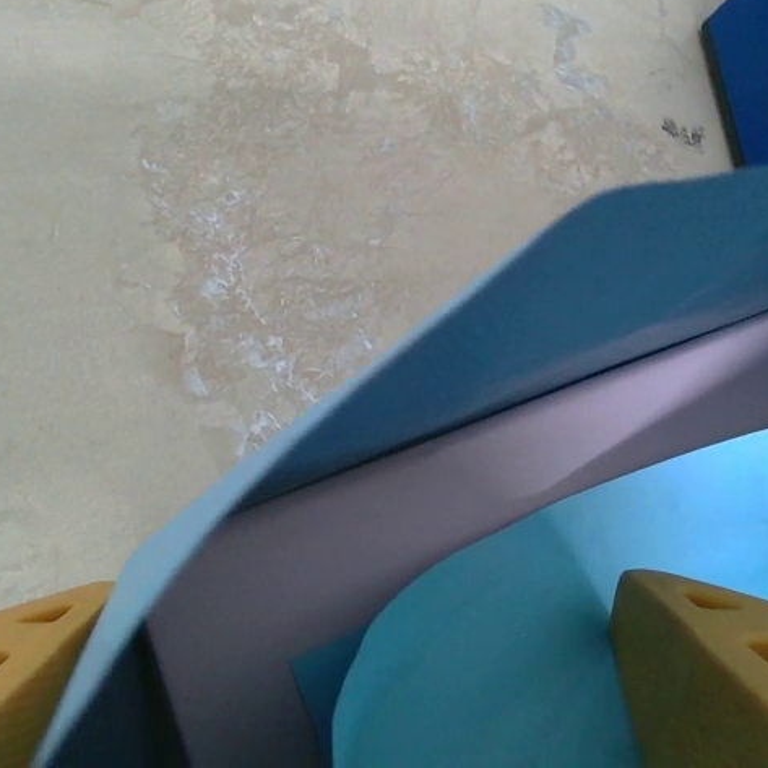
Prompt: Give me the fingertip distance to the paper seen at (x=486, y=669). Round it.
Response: Around 2 cm

